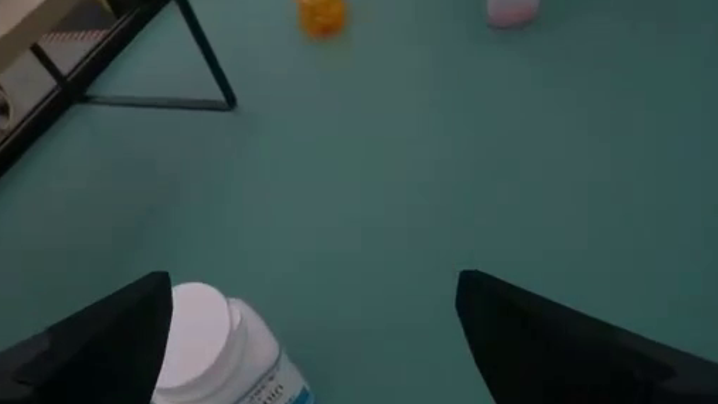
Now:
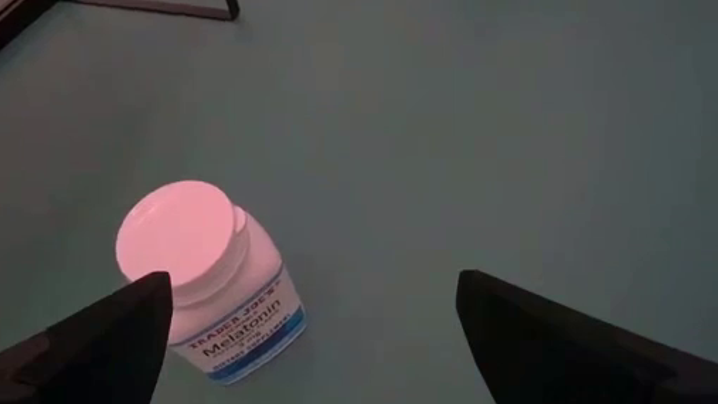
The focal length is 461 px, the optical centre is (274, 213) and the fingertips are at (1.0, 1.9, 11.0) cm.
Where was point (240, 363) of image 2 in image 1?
out of view
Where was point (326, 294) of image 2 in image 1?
[330, 366]
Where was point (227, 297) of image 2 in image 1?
[230, 389]
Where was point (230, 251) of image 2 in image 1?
[228, 348]
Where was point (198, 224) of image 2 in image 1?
[198, 327]
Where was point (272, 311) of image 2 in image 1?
[276, 395]
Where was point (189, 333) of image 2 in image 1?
out of view
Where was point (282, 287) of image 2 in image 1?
[284, 371]
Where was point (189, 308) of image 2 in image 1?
[194, 402]
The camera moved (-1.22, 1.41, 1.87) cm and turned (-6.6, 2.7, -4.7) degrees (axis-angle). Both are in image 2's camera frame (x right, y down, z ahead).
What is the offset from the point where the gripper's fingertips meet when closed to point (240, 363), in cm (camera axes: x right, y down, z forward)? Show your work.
Match in image 1: out of view, so can't triangulate
Depth ≈ 17.9 cm
Right of the camera = (x − centre x) × depth / focal length = (240 − 274) × 17.9 / 461 = -1.3 cm
Down from the camera = (y − centre y) × depth / focal length = (363 − 213) × 17.9 / 461 = 5.8 cm
From the fingertips = (right, down, depth) − fingertips = (-1.3, 5.8, 17.9) − (1.0, 1.9, 11.0) = (-2.3, 3.9, 6.9) cm
Between the fingers? no
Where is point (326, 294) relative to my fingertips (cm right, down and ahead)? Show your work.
Match in image 1: (330, 366)
Lens distortion: small
With the camera's turn undone = (330, 366) rotated by (6.6, -2.7, 4.7) degrees = (297, 312)
Parallax in x = 297 − 326 = -29 px
Pixels from centre = 297 − 274 = 23 px
Depth = (focal length × move right − pixels from centre × move ahead) / parallax = (461 × (-1.22) − 23 × 1.87) / (-29) = (-562.42 − 43.01) / (-29) = -605.43 / (-29) = 20.9 cm
Right of the camera = (x − centre x) × depth / focal length = (326 − 274) × 20.9 / 461 = 2.4 cm
Down from the camera = (y − centre y) × depth / focal length = (294 − 213) × 20.9 / 461 = 3.7 cm
From the fingertips = (right, down, depth) − fingertips = (2.4, 3.7, 20.9) − (1.0, 1.9, 11.0) = (1.4, 1.8, 9.9) cm
Between the fingers? no
